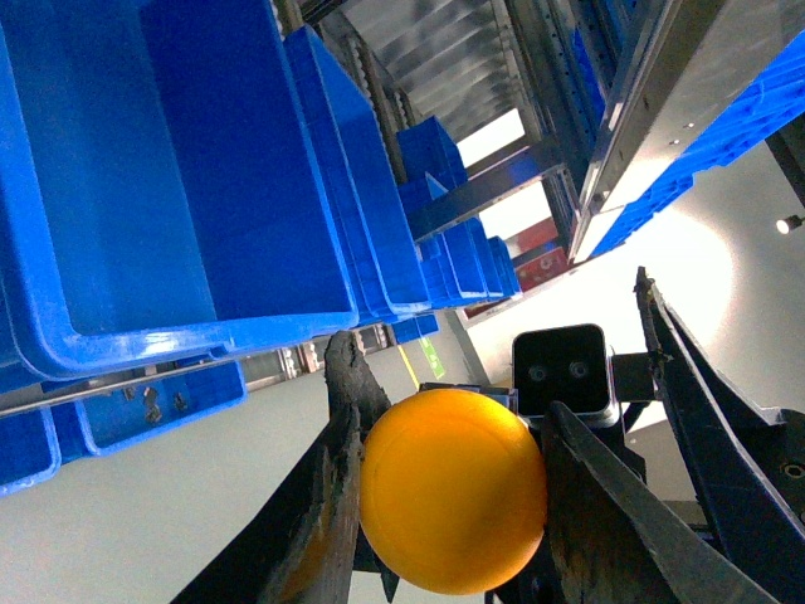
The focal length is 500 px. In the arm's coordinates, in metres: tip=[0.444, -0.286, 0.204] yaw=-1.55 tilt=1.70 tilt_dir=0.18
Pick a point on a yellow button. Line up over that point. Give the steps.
Yellow button: at (453, 492)
Where the gripper would land: (444, 412)
Error right in the picture ≈ 0.006 m
Error up in the picture ≈ -0.016 m
Picture right, in the arm's axes = (cos(yaw), sin(yaw)) = (cos(-1.55), sin(-1.55)) = (0.021, -1.000)
Picture up, in the arm's axes = (-sin(yaw), cos(yaw)) = (1.000, 0.021)
Move = error right * picture right + error up * picture up = 0.006 * (0.021, -1.000) + (-0.016) * (1.000, 0.021) = (-0.016, -0.006) m
Target = tip + move = (0.444, -0.286) + (-0.016, -0.006) = (0.428, -0.292) m
Distance to move = sqrt((-0.016)^2 + (-0.006)^2) = 0.017 m
Lined up before moving (within 0.02 m)? 0.017 < 0.02, so yes
